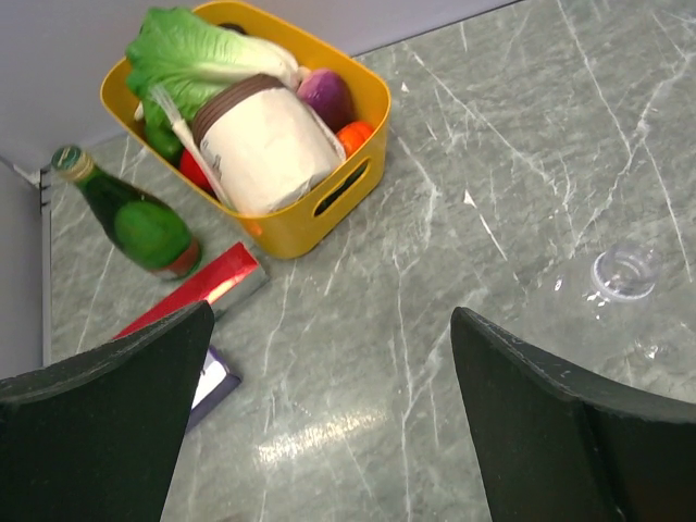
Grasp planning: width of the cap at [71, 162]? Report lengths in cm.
2.8 cm.
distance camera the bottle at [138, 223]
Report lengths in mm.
402 mm.
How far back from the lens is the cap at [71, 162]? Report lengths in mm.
333 mm.
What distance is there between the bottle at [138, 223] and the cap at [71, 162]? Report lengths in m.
0.083 m.
